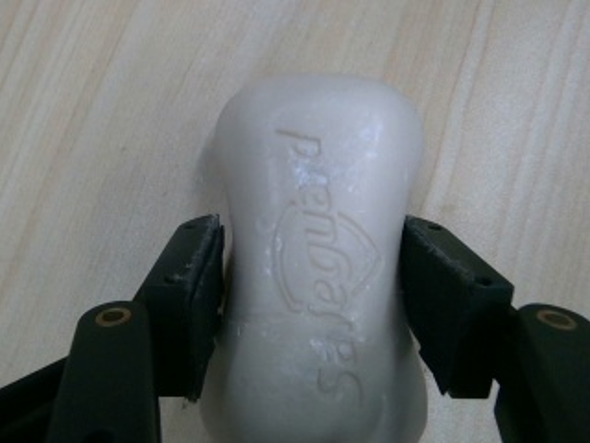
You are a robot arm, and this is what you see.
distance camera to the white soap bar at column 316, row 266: 7.3 cm.
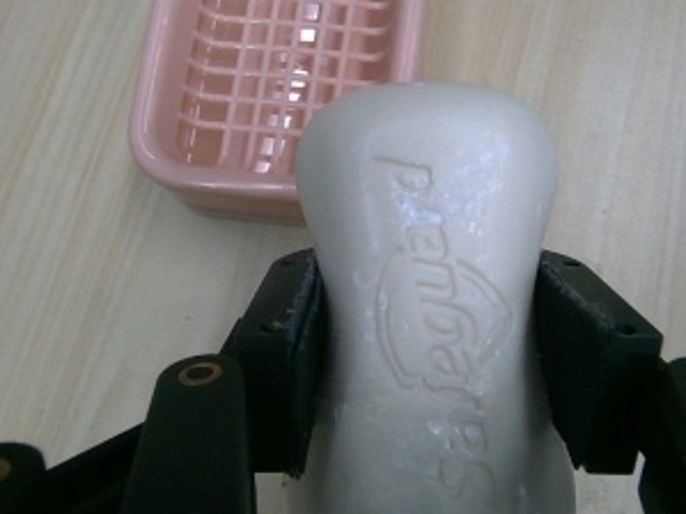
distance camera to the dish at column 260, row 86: 17.4 cm.
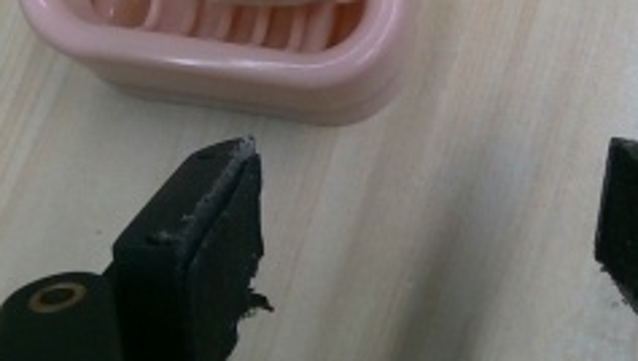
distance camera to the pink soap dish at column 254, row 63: 12.2 cm.
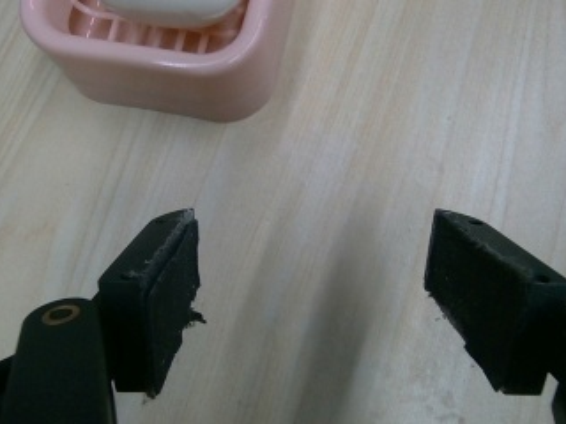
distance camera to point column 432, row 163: 14.5 cm.
